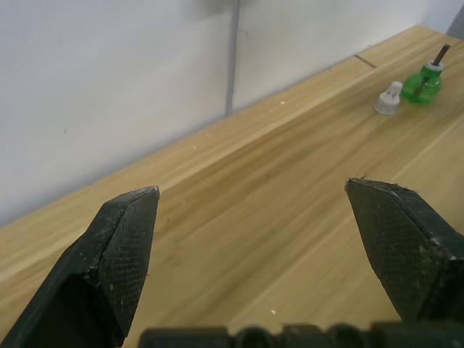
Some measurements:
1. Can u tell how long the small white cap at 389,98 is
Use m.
The longest measurement of the small white cap at 389,98 is around 0.046 m.
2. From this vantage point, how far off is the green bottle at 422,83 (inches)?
The camera sees the green bottle at 422,83 at a depth of 15.6 in.
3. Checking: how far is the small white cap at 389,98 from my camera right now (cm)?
The small white cap at 389,98 has a depth from the camera of 38.5 cm.
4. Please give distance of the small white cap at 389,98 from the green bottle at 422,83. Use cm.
Straight-line distance, the small white cap at 389,98 to the green bottle at 422,83: 6.0 cm.
